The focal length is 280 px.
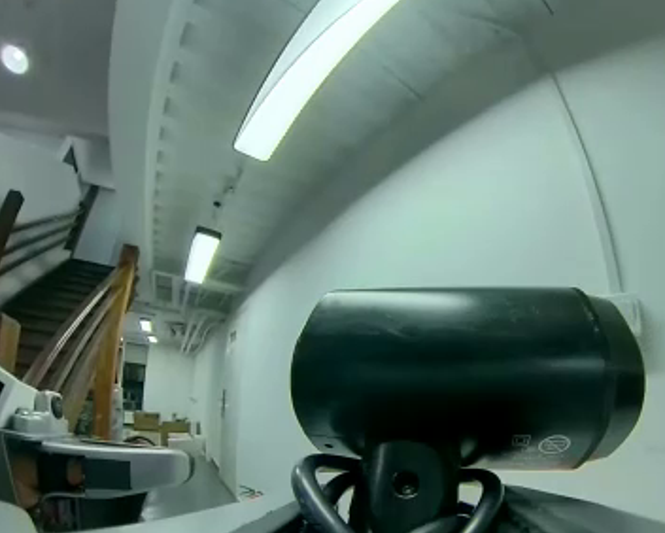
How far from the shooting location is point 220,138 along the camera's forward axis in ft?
5.909

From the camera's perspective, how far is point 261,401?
2110mm

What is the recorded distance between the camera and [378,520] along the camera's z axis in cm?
6.6

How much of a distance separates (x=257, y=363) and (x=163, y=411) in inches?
146.32

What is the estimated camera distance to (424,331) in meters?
0.087

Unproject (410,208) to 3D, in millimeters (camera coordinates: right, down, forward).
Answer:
(301, -238, 1128)

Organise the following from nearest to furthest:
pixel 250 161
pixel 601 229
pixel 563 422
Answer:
1. pixel 563 422
2. pixel 601 229
3. pixel 250 161

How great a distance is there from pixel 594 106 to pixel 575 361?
928 mm

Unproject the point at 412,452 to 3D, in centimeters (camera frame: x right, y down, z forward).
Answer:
(2.4, 6.0, 7.5)

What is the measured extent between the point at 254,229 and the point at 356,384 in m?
2.771

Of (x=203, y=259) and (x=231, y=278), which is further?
(x=231, y=278)

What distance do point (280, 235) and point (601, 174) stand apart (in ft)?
8.088

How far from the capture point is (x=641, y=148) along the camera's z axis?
0.421 metres

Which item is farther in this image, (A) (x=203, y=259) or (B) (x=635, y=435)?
(A) (x=203, y=259)

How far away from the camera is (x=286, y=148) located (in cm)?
182.8

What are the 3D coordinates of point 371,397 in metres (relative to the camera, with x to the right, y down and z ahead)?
(0.011, 0.042, 0.085)

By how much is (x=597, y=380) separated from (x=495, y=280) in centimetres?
71.2

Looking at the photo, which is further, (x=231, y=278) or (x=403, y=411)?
(x=231, y=278)

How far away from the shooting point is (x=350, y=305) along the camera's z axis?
104 millimetres

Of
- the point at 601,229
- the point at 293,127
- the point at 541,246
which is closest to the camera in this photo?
the point at 601,229

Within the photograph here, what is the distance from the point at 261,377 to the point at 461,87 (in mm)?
2270

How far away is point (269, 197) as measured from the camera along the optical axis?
7.515 ft

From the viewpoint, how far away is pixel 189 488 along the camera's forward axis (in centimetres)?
258.1
